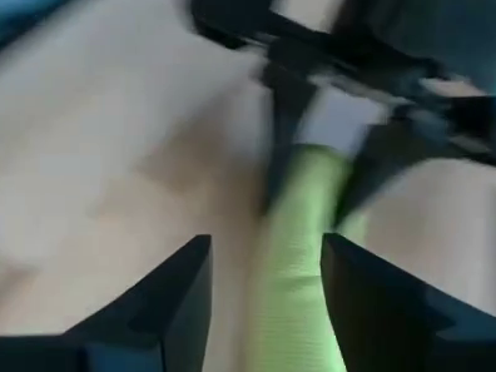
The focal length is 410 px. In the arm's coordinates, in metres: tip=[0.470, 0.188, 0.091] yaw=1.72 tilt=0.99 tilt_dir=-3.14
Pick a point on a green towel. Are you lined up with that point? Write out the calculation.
Green towel: pixel (296, 367)
Spot straight below the gripper: (205, 337)
Gap right in the image: about 0.043 m
Gap up in the image: about -0.010 m
Image right, in the arm's axes = (cos(yaw), sin(yaw)) = (cos(1.72), sin(1.72)) = (-0.149, 0.989)
Image up, in the arm's axes = (-sin(yaw), cos(yaw)) = (-0.989, -0.149)
Move = gap right * image right + gap up * image up = 0.043 * (-0.149, 0.989) + (-0.010) * (-0.989, -0.149) = (0.003, 0.044) m
New position = tip + move = (0.470, 0.188) + (0.003, 0.044) = (0.473, 0.232) m
Length of the move = sqrt(0.003^2 + 0.044^2) = 0.044 m
Lined up (within 0.02 m)? 0.044 >= 0.02, so no
